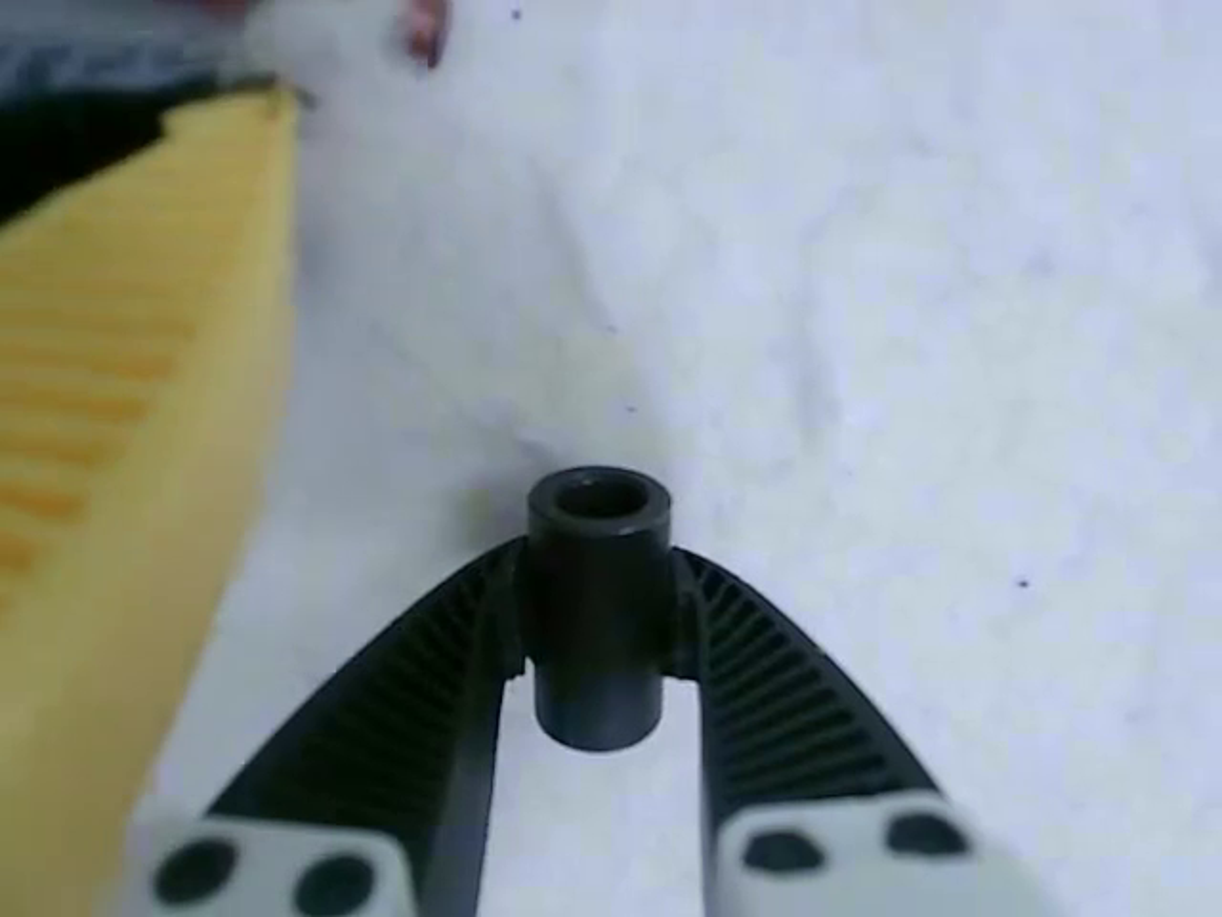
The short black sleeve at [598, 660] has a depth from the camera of 11.8cm.
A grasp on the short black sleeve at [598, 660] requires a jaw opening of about 2.1cm.
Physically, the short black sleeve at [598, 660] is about 4.2cm in length.
